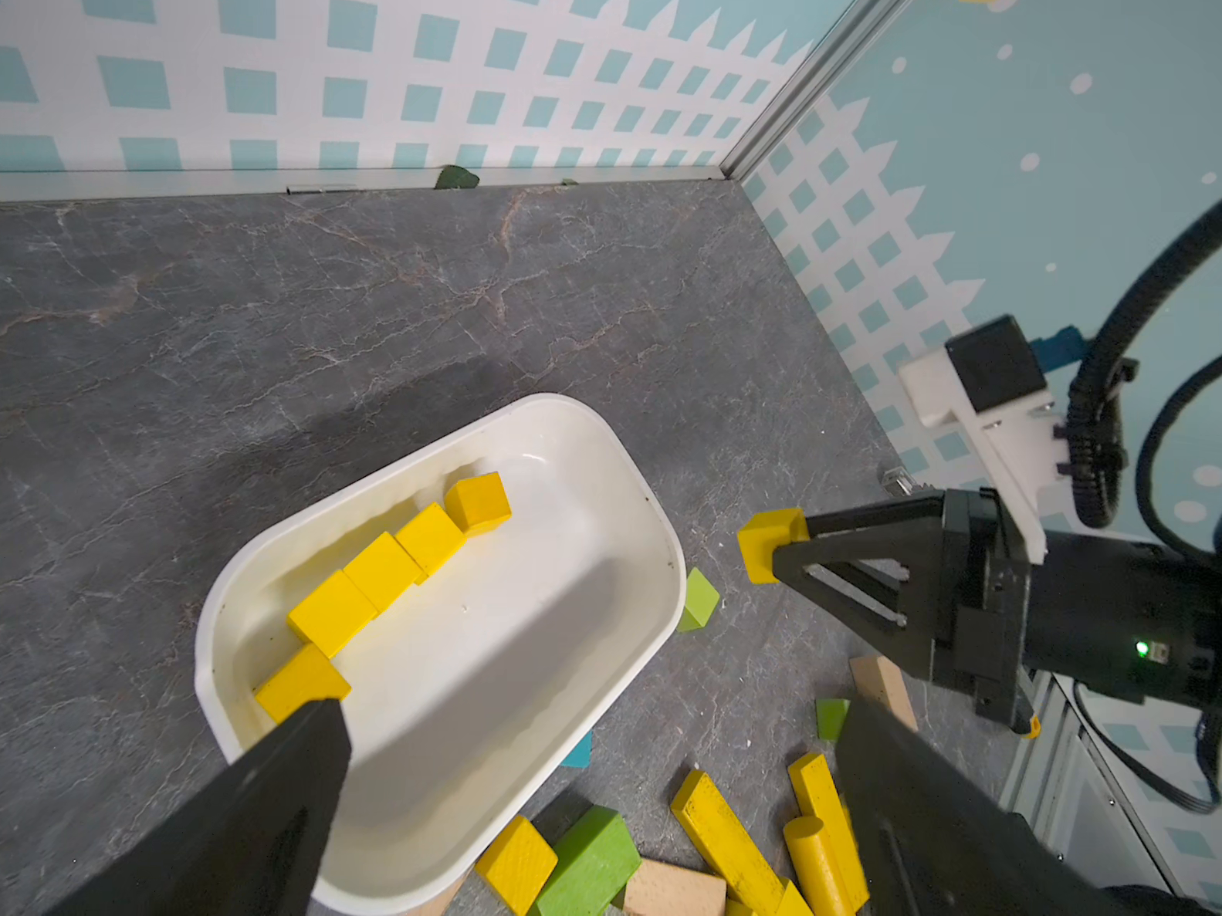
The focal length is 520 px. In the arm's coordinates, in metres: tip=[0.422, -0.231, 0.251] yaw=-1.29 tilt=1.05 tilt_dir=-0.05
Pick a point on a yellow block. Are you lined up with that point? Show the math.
Yellow block: at (306, 679)
Spot straight below the gripper: (375, 737)
Gap right in the image: about -0.040 m
Gap up in the image: about 0.023 m
Image right, in the arm's axes = (cos(yaw), sin(yaw)) = (cos(-1.29), sin(-1.29)) = (0.277, -0.961)
Image up, in the arm's axes = (-sin(yaw), cos(yaw)) = (0.961, 0.277)
Move = gap right * image right + gap up * image up = -0.040 * (0.277, -0.961) + 0.023 * (0.961, 0.277) = (0.011, 0.045) m
Target = tip + move = (0.422, -0.231) + (0.011, 0.045) = (0.433, -0.186) m
Length of the move = sqrt(0.011^2 + 0.045^2) = 0.046 m
Lined up (within 0.02 m)? 0.046 >= 0.02, so no
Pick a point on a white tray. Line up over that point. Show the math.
White tray: at (491, 667)
Spot straight below the gripper: (375, 737)
Gap right in the image: about 0.061 m
Gap up in the image: about 0.035 m
Image right, in the arm's axes = (cos(yaw), sin(yaw)) = (cos(-1.29), sin(-1.29)) = (0.277, -0.961)
Image up, in the arm's axes = (-sin(yaw), cos(yaw)) = (0.961, 0.277)
Move = gap right * image right + gap up * image up = 0.061 * (0.277, -0.961) + 0.035 * (0.961, 0.277) = (0.051, -0.049) m
Target = tip + move = (0.422, -0.231) + (0.051, -0.049) = (0.473, -0.280) m
Length of the move = sqrt(0.051^2 + (-0.049)^2) = 0.071 m
Lined up already (within 0.02 m)? 0.071 >= 0.02, so no
